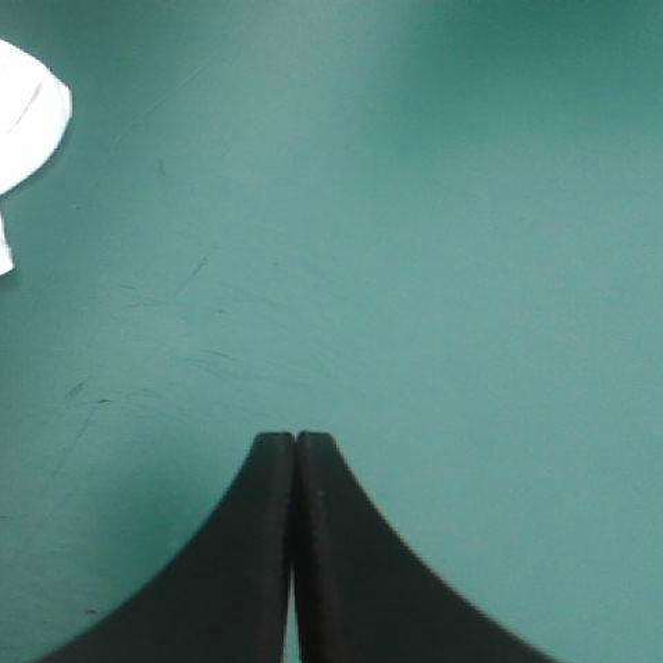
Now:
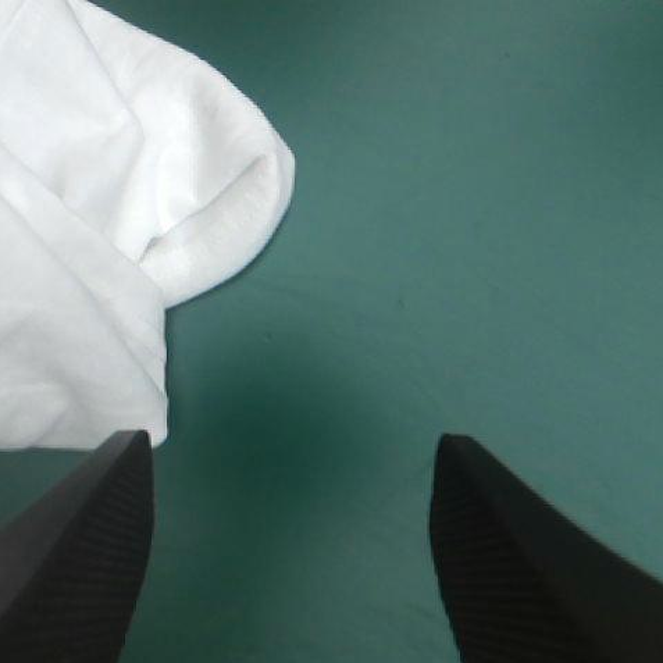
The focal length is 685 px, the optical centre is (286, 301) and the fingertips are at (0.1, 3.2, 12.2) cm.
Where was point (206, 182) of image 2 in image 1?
[10, 112]
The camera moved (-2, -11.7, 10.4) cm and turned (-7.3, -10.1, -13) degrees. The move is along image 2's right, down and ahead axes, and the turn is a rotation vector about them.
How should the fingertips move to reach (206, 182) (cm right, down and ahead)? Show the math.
Same point in image 1: (10, 112)
Lens distortion: small
Corrected for the turn = (10, 112) rotated by (7.3, 10.1, 13) degrees = (190, -18)
Parallax in y = -18 − 182 = -200 px
Pixels from centre = -18 − 301 = -319 px
Depth = (focal length × move down − pixels from centre × move ahead) ÷ parallax = (685 × (-11.7) − (-319) × 10.4) ÷ (-200) = (-8014.5 − (-3317.6)) ÷ (-200) = -4696.9 ÷ (-200) = 23.5 cm
Right of the camera = (x − centre x) × depth ÷ focal length = (206 − 286) × 23.5 ÷ 685 = -2.7 cm
Down from the camera = (y − centre y) × depth ÷ focal length = (182 − 301) × 23.5 ÷ 685 = -4.1 cm
From the fingertips = (right, down, depth) − fingertips = (-2.7, -4.1, 23.5) − (0.1, 3.2, 12.2) = (-2.8, -7.3, 11.3) cm
Between the fingers? no
